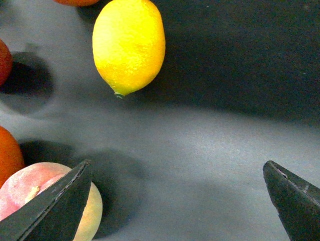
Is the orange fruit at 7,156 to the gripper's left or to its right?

left

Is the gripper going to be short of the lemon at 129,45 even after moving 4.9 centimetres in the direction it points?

Yes.

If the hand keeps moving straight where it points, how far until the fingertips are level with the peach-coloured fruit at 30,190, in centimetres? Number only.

2.5

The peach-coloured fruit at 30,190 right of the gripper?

No.

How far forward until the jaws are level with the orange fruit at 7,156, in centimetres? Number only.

6.5

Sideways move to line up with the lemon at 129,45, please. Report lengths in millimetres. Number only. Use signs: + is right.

-33

